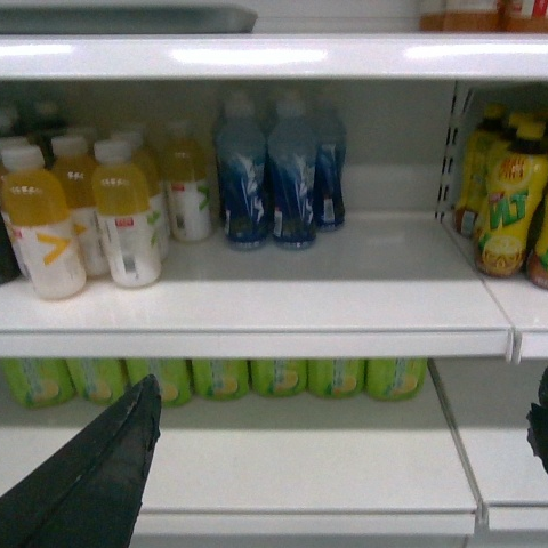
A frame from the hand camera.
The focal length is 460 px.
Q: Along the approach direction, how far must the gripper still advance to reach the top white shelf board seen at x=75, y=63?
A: 0.334 metres
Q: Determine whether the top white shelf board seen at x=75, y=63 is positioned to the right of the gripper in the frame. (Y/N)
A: N
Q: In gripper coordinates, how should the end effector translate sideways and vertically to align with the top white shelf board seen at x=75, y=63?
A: left 0.201 metres, up 0.040 metres
